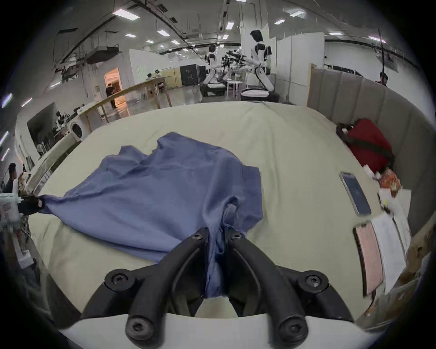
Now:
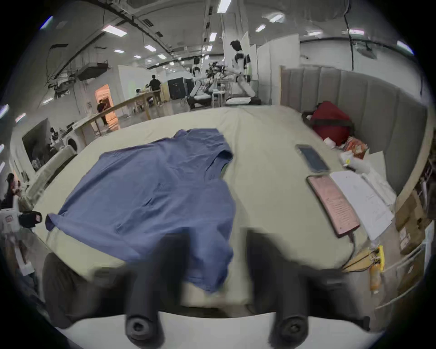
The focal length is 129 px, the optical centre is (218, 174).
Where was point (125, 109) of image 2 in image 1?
[134, 94]
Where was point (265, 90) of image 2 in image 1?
[283, 85]
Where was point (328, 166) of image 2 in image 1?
[369, 206]
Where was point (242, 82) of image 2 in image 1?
[261, 74]
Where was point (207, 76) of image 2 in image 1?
[222, 65]
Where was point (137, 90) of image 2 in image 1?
[149, 74]
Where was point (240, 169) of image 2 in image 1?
[287, 214]
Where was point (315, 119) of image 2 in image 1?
[355, 138]
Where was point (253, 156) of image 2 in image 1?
[300, 190]
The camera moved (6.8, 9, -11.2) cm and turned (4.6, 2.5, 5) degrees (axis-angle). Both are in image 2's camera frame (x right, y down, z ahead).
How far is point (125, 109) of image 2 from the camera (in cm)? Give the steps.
Same point in image 1: (134, 94)
Lens distortion: too large to triangulate
Depth by eye ≈ 499.5 cm
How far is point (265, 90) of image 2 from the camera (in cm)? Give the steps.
Same point in image 1: (283, 85)
Lens distortion: too large to triangulate
Depth by eye ≈ 283.2 cm
